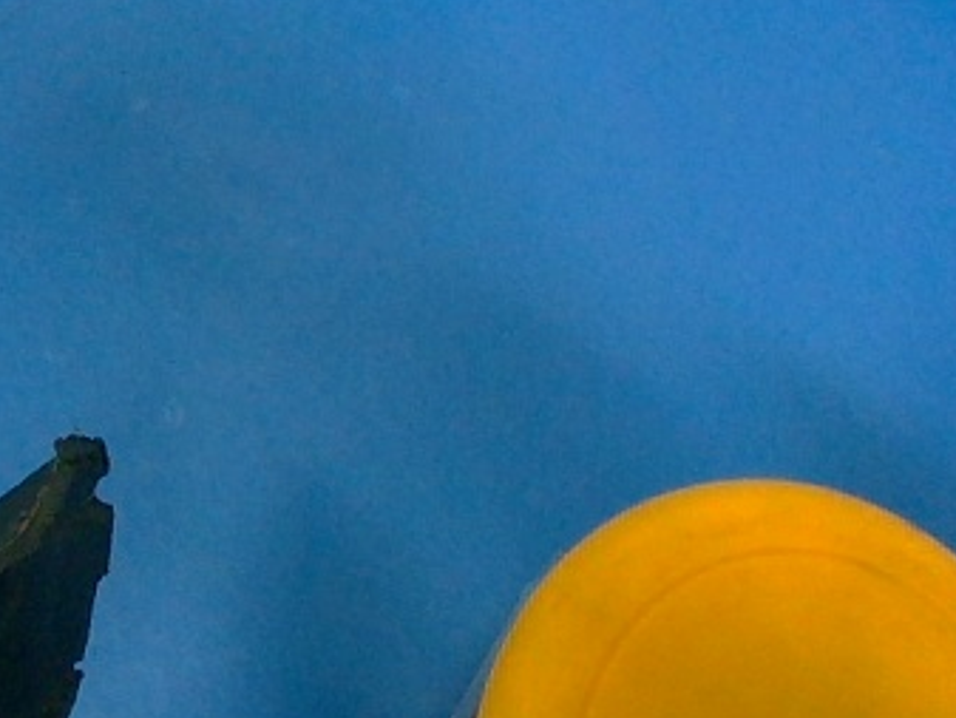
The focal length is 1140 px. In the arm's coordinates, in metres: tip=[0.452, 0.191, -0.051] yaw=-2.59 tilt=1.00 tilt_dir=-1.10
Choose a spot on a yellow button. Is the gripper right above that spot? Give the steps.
Yellow button: pixel (790, 696)
Going straight down, the gripper lands at: (496, 579)
Error right in the image ≈ 0.008 m
Error up in the image ≈ -0.019 m
Image right, in the arm's axes = (cos(yaw), sin(yaw)) = (cos(-2.59), sin(-2.59)) = (-0.852, -0.524)
Image up, in the arm's axes = (-sin(yaw), cos(yaw)) = (0.524, -0.852)
Move = error right * image right + error up * image up = 0.008 * (-0.852, -0.524) + (-0.019) * (0.524, -0.852) = (-0.017, 0.012) m
Target = tip + move = (0.452, 0.191) + (-0.017, 0.012) = (0.435, 0.203) m
Length of the move = sqrt((-0.017)^2 + 0.012^2) = 0.021 m
Lined up (within 0.02 m)? 0.021 >= 0.02, so no
